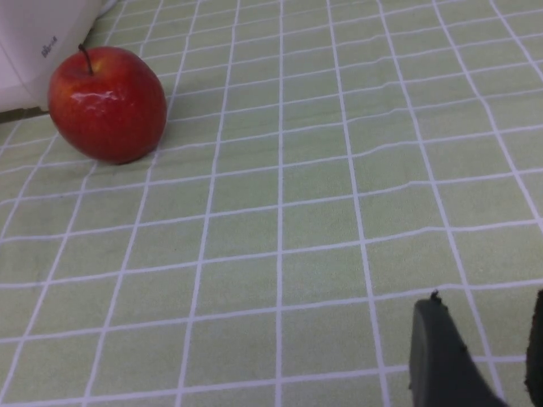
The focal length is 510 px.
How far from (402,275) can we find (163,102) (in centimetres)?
21.6

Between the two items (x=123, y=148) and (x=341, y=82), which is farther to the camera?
(x=341, y=82)

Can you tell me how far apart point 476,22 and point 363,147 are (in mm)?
180

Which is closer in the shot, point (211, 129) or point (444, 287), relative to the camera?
point (444, 287)

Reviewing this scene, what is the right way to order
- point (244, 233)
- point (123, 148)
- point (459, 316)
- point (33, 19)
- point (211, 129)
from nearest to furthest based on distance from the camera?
point (459, 316) < point (244, 233) < point (123, 148) < point (211, 129) < point (33, 19)

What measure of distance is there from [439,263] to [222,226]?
13.2cm

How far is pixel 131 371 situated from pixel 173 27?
1.330 feet

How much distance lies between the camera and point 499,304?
243 mm

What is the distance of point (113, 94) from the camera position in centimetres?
34.7

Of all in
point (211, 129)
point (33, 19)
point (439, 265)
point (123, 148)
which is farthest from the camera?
point (33, 19)

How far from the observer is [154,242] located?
0.326 m

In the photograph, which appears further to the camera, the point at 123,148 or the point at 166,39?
the point at 166,39

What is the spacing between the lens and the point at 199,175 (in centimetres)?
36.5

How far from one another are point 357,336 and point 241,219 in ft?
0.365

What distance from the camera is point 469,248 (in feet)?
0.888

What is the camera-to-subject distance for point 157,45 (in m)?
0.533

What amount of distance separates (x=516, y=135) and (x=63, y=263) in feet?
0.980

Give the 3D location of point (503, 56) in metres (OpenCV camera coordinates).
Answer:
(0.177, -0.112, 0.390)

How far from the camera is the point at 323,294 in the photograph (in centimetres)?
27.0

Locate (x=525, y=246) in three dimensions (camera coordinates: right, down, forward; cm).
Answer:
(13.2, 2.3, 26.4)

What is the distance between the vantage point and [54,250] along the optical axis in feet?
1.115

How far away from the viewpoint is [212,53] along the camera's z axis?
0.495 m

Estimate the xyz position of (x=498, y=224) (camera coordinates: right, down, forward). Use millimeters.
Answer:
(124, 11, 278)
